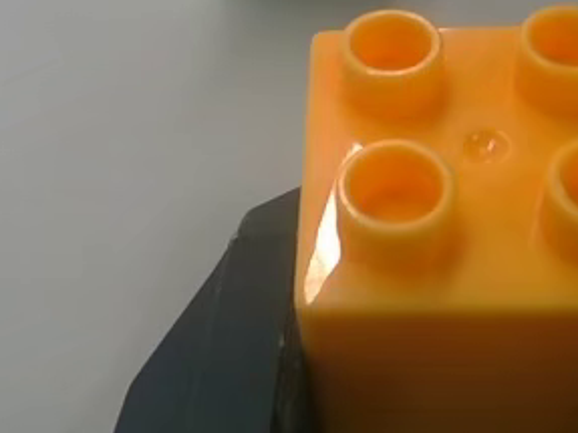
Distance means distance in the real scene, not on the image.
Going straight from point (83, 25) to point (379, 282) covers 10cm.
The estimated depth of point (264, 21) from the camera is 14cm.
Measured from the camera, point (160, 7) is 14cm away.
